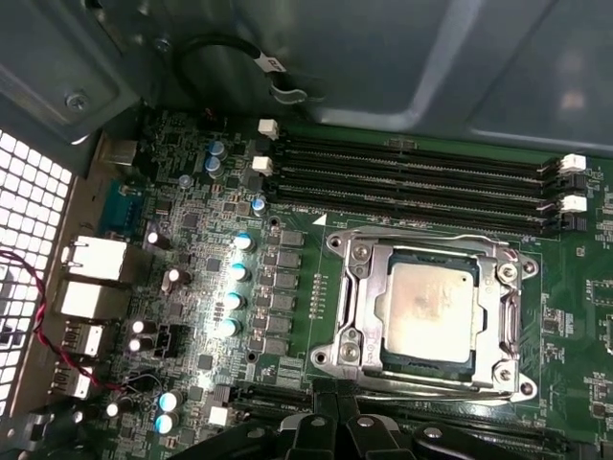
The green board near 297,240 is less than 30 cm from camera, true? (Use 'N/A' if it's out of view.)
Yes.
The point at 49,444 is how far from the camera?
16.0 cm.
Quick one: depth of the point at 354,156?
19.7 cm.
